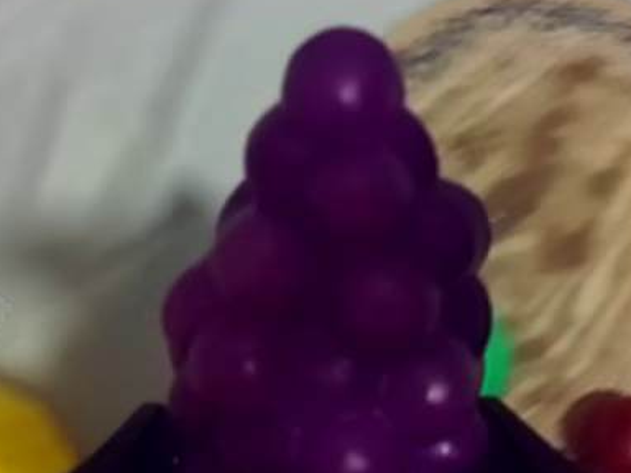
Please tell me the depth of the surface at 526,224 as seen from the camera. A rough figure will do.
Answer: 0.33 metres
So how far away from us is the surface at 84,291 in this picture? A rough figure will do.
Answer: 0.34 metres
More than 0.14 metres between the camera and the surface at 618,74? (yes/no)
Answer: yes
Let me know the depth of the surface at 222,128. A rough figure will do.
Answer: 0.34 metres
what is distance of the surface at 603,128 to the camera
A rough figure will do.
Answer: 0.33 metres
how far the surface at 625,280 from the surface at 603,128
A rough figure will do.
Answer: 0.09 metres
